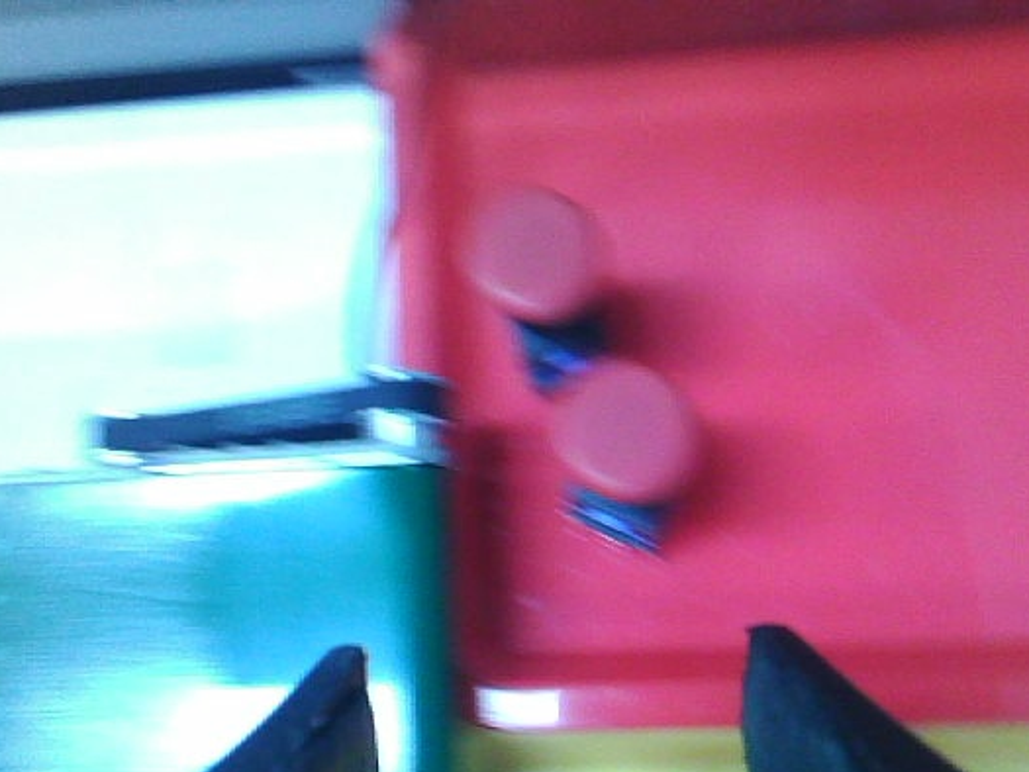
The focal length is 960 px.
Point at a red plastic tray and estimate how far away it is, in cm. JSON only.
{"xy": [896, 255], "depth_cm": 34.0}
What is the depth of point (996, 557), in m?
0.312
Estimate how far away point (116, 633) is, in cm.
25.8
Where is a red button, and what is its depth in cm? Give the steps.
Position in the image: (626, 430)
Opposite edges: (576, 384), (681, 489)
Apparent span = √((681 - 576)² + (489 - 384)²) = 148 px
Physical span ≈ 4.0 cm
Distance = focal length × physical span / apparent span = 960 × 4.0 / 148 = 25.9 cm
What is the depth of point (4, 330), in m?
0.365
